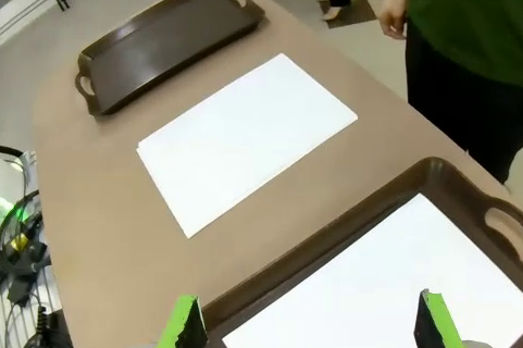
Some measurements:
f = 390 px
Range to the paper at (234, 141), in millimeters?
580 mm
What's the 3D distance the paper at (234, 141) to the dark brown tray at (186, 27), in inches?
14.7 in
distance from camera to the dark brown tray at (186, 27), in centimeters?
77.8 cm
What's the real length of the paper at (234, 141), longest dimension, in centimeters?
29.9 cm
